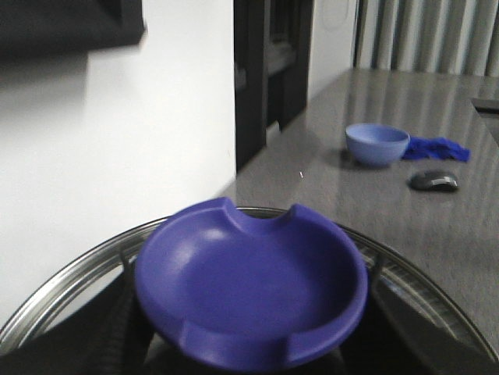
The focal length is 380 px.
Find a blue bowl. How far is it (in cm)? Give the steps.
Position in the image: (376, 144)
Edges: (346, 139), (405, 151)
Size in the image = √((405 - 346)² + (151 - 139)²) = 60 px
True size ≈ 13.4 cm
Distance from the camera = focal length × true size / size in the image = 380 × 13.4 / 60 = 84.9 cm
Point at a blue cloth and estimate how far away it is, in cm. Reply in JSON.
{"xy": [439, 148], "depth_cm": 98.5}
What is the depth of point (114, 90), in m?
0.46
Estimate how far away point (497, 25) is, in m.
2.16
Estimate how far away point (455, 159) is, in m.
0.98
